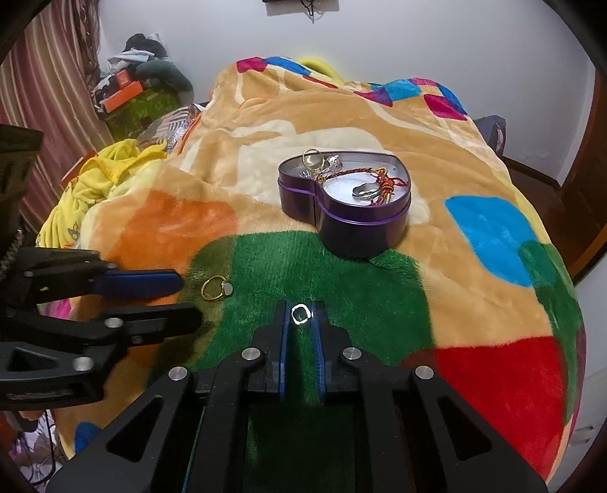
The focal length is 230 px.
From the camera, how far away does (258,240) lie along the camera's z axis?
0.167 metres

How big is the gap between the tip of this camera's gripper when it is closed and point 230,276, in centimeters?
5.1

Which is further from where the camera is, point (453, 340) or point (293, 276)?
point (293, 276)

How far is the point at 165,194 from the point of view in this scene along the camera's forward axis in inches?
7.48

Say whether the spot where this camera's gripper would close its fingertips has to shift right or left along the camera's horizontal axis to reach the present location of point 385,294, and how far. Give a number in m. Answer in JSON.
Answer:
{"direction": "right", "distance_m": 0.049}

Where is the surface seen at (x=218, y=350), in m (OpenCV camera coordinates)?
(-0.042, 0.054, 0.114)

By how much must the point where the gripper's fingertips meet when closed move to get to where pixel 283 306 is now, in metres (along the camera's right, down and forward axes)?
(-0.007, -0.009, -0.016)

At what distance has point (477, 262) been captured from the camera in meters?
0.125

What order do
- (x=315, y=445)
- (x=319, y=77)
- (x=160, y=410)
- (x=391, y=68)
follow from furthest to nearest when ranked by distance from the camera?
(x=391, y=68) > (x=319, y=77) > (x=315, y=445) > (x=160, y=410)

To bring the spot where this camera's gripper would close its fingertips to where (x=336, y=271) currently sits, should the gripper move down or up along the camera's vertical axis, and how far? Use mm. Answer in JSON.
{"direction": "up", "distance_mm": 24}

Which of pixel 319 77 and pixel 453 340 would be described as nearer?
pixel 453 340

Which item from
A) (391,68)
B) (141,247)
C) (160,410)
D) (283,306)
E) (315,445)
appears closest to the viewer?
(160,410)

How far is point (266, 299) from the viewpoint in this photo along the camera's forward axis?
0.438 ft

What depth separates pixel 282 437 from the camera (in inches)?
3.19

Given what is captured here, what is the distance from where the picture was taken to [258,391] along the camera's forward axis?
65 mm

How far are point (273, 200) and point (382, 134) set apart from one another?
0.541 ft

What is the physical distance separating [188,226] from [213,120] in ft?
1.474

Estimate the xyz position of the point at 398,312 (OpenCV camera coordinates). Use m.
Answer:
(0.055, 0.033, 0.114)

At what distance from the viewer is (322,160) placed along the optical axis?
188 mm

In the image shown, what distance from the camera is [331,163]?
0.611ft

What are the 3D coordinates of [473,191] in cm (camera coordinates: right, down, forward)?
(17.2, -5.7, 17.3)

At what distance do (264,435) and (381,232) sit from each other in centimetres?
12.2

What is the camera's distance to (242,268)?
0.151 m

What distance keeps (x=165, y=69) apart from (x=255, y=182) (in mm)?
1699

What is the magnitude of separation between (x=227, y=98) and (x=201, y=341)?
622mm

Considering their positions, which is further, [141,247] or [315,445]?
[141,247]

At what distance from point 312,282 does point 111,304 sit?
0.130m
